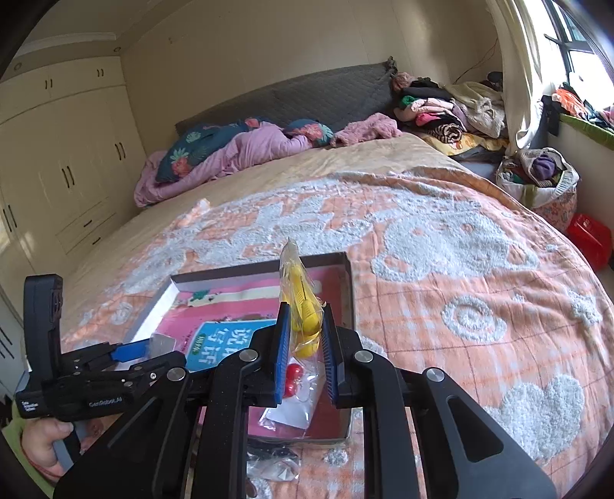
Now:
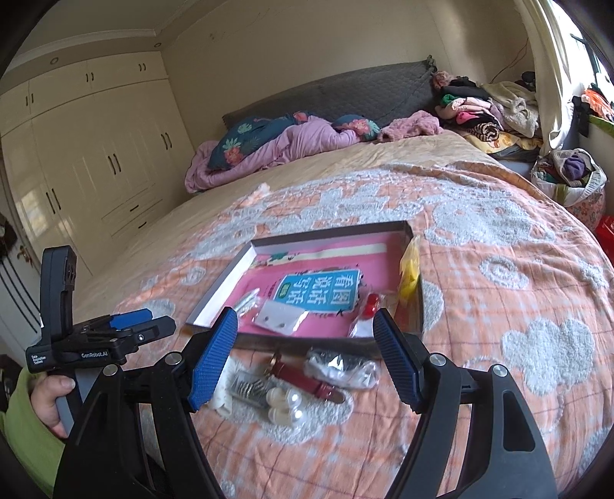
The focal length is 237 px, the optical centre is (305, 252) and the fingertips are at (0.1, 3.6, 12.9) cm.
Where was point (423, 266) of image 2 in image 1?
[366, 314]
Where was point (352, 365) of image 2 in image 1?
[263, 455]
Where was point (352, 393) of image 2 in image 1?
[269, 483]
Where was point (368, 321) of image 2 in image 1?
[285, 402]
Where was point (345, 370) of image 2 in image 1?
[256, 460]
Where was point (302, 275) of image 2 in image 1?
[219, 324]
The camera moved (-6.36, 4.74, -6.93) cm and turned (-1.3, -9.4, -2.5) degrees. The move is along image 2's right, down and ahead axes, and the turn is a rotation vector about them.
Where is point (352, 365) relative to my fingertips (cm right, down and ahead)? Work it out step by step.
Match in image 1: (263, 455)
Lens distortion: too large to triangulate
Depth by eye ≈ 20.4 cm
Right of the camera ≈ 4.5 cm
Down from the camera ≈ 10.8 cm
From the fingertips = (right, down, depth) − fingertips = (4.5, 10.8, 20.4) − (0.1, 3.6, 12.9) = (4.4, 7.2, 7.5) cm
Would closing now pinch that exact spot? no
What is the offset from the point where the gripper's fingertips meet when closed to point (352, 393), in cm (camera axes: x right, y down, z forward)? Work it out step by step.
Match in image 1: (269, 483)
Lens distortion: too large to triangulate
Depth by eye ≈ 19.8 cm
Right of the camera ≈ 4.6 cm
Down from the camera ≈ 13.8 cm
From the fingertips = (right, down, depth) − fingertips = (4.6, 13.8, 19.8) − (0.1, 3.6, 12.9) = (4.5, 10.2, 6.9) cm
Would closing now pinch that exact spot? no
